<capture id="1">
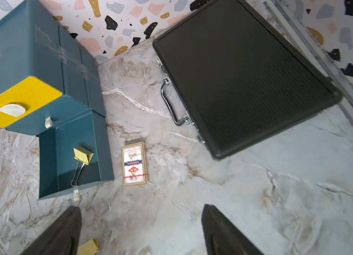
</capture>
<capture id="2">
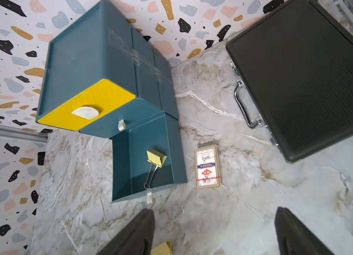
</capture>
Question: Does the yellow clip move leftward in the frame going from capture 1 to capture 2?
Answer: No.

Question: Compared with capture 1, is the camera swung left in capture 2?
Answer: Yes.

